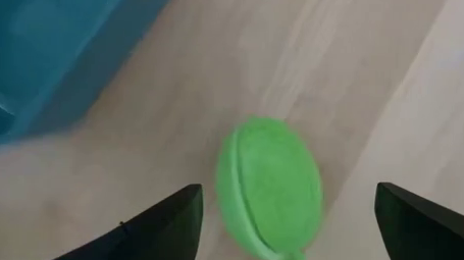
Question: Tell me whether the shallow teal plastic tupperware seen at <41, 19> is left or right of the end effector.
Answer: left

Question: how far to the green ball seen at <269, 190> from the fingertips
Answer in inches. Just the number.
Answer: 1.2

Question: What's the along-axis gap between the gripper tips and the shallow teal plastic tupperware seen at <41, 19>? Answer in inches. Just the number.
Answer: 3.3

